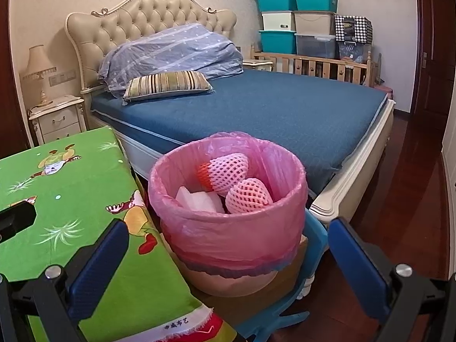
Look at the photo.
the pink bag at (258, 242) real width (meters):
0.200
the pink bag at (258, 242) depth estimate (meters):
0.271
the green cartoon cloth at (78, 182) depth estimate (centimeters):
37.2
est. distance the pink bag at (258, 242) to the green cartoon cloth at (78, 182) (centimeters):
32.6
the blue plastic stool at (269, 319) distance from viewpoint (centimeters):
52.2
